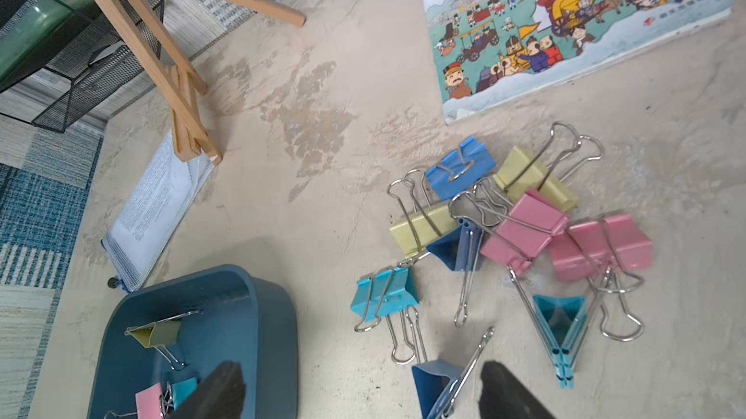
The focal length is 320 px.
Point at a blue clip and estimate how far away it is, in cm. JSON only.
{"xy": [466, 164], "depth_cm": 23.5}
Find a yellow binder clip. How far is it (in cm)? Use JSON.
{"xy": [523, 172], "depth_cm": 23.5}
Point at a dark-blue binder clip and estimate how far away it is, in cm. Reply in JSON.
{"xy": [443, 386], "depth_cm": 20.9}
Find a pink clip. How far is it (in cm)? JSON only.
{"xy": [632, 244], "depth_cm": 18.6}
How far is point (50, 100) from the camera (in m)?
0.71
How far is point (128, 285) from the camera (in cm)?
47.0
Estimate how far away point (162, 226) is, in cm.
49.4
